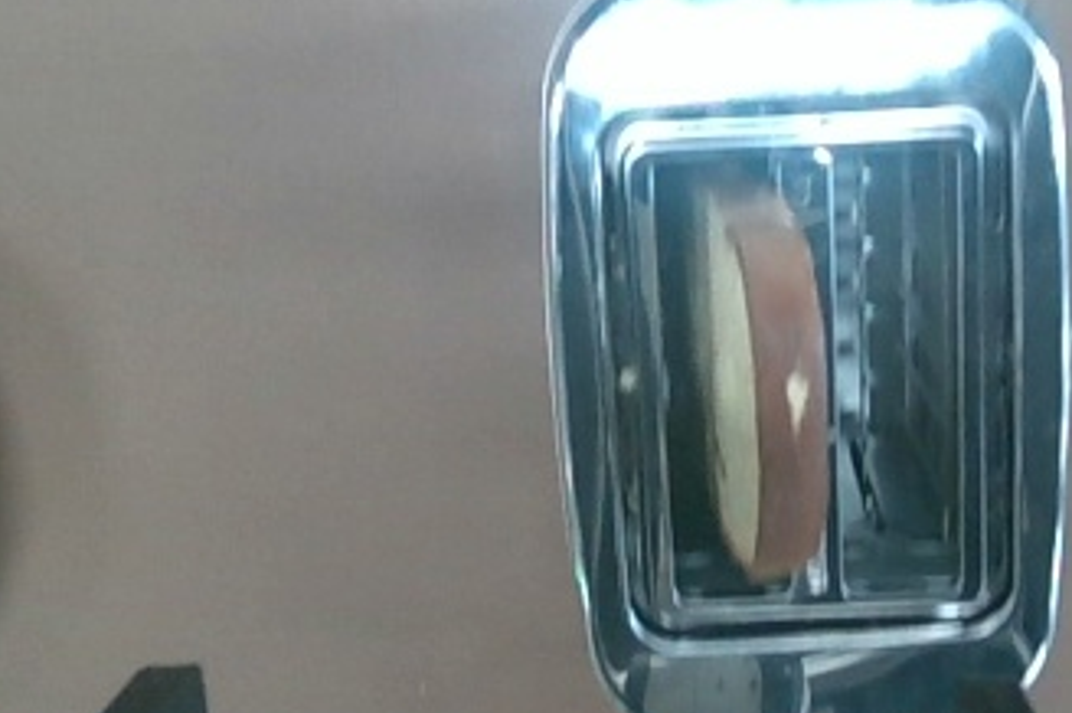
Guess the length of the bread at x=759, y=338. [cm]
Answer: 10.9
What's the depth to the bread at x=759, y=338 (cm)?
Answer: 32.4
